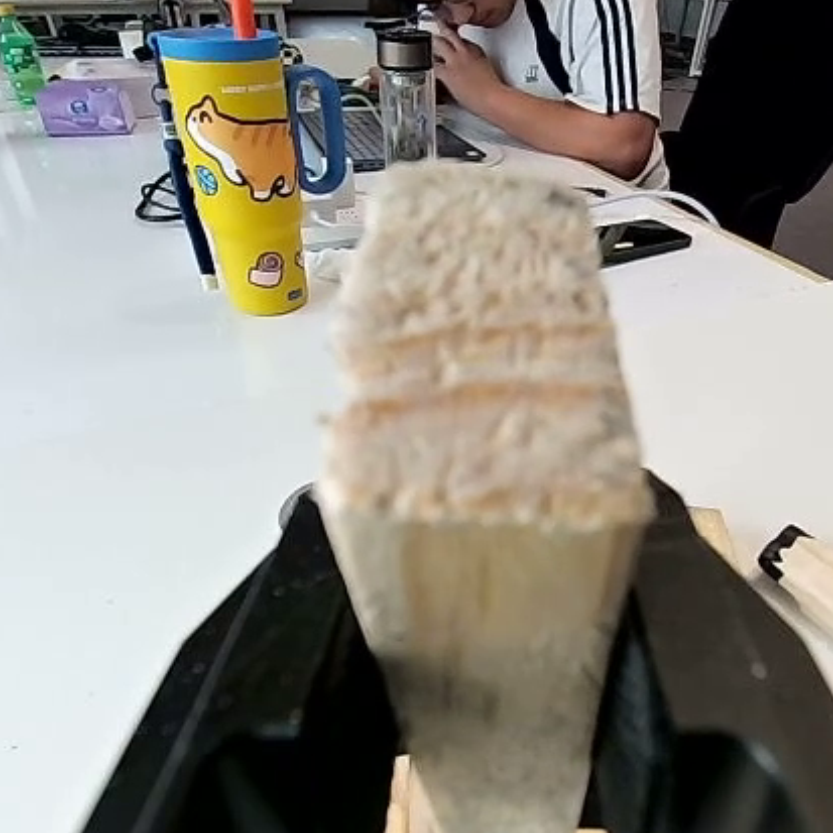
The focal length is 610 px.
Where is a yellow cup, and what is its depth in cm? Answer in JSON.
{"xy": [232, 91], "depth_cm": 43.7}
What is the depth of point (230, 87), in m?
0.436
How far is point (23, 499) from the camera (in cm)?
36.1
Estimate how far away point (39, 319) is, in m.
0.531
